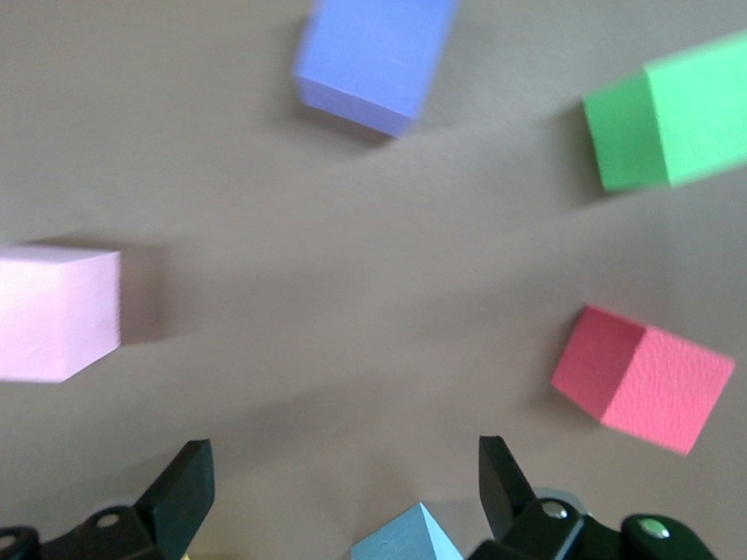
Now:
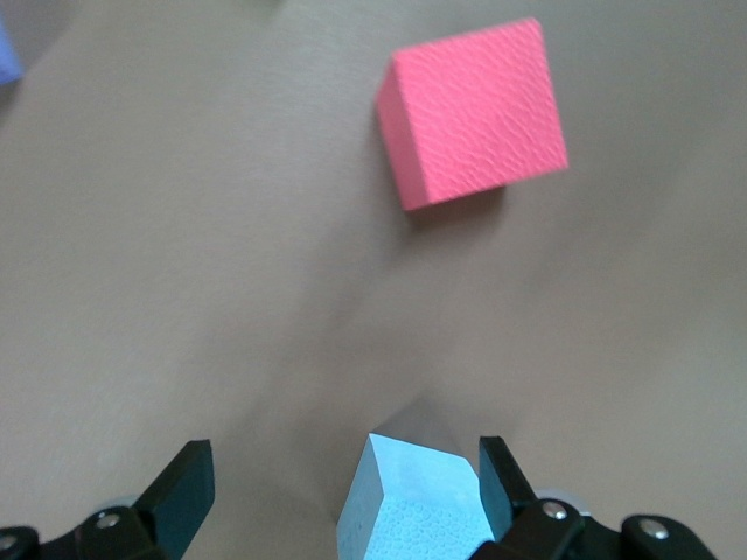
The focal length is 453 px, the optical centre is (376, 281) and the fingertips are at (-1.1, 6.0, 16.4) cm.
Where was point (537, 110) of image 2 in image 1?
[696, 411]
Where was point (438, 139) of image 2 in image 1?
[633, 390]
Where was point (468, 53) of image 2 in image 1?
[686, 356]
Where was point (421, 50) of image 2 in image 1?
[664, 337]
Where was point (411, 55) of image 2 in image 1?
[656, 336]
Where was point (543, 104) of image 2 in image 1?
[702, 411]
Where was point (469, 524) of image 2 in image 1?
out of view
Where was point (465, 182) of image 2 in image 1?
[627, 424]
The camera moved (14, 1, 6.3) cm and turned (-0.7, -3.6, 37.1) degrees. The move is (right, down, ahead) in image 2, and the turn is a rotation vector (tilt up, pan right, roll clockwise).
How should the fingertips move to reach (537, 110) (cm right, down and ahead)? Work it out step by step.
Match in image 1: (696, 411)
Lens distortion: small
With the camera's turn undone = (696, 411) rotated by (0.7, 3.6, -37.1) degrees = (752, 173)
Parallax in x = 752 − 537 = 215 px
Pixels from centre = 752 − 376 = 376 px
Depth = (focal length × move right − pixels from centre × move ahead) / parallax = (453 × 14 − 376 × 6.3) / 215 = (6342 − 2368.8) / 215 = 3973.2 / 215 = 18.5 cm
Right of the camera = (x − centre x) × depth / focal length = (537 − 376) × 18.5 / 453 = 6.6 cm
Down from the camera = (y − centre y) × depth / focal length = (110 − 281) × 18.5 / 453 = -7.0 cm
From the fingertips = (right, down, depth) − fingertips = (6.6, -7.0, 18.5) − (-1.1, 6.0, 16.4) = (7.7, -13.0, 2.1) cm
If I closed now, would that point be between the fingertips? no
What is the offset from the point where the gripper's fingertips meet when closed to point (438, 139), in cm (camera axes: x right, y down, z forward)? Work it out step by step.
Match in image 1: (633, 390)
Lens distortion: small
With the camera's turn undone = (633, 390) rotated by (0.7, 3.6, -37.1) degrees = (683, 196)
Parallax in x = 683 − 438 = 245 px
Pixels from centre = 683 − 376 = 307 px
Depth = (focal length × move right − pixels from centre × move ahead) / parallax = (453 × 14 − 307 × 6.3) / 245 = (6342 − 1934.1) / 245 = 4407.9 / 245 = 18.0 cm
Right of the camera = (x − centre x) × depth / focal length = (438 − 376) × 18.0 / 453 = 2.5 cm
Down from the camera = (y − centre y) × depth / focal length = (139 − 281) × 18.0 / 453 = -5.6 cm
From the fingertips = (right, down, depth) − fingertips = (2.5, -5.6, 18.0) − (-1.1, 6.0, 16.4) = (3.6, -11.6, 1.6) cm
If I closed now, would that point be between the fingertips? no
